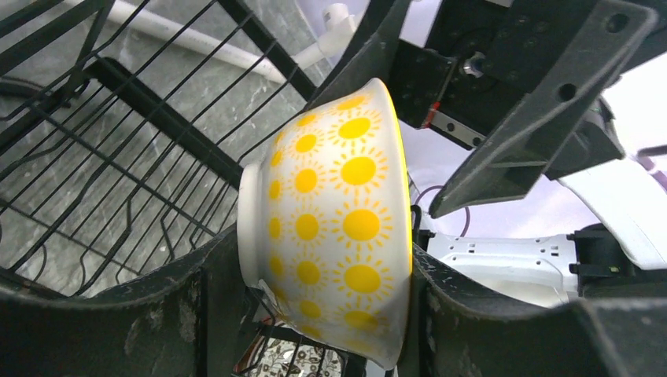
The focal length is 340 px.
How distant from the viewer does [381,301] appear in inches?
3.90

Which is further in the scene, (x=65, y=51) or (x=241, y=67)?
(x=241, y=67)

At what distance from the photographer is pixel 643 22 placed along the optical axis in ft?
0.448

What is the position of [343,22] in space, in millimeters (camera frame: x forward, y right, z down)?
(473, 15, -236)

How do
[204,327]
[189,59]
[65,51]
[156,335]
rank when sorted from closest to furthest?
[156,335], [204,327], [65,51], [189,59]

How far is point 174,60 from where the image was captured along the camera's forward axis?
17.80 inches

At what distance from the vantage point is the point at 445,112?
22.6cm

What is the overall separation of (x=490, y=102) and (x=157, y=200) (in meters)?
0.367

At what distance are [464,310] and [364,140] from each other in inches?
2.22

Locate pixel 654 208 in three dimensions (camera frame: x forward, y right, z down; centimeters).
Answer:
(31.5, 30.2, 1.7)

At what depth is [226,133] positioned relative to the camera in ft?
1.600

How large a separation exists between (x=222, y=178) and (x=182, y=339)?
0.364 metres

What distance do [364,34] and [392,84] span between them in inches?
1.91

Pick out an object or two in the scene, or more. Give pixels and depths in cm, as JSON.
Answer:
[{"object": "bowl", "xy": [338, 219], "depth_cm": 10.1}]

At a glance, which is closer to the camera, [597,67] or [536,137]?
[597,67]

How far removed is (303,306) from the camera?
11.1 cm

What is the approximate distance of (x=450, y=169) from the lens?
77.6 centimetres

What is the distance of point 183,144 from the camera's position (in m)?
0.404
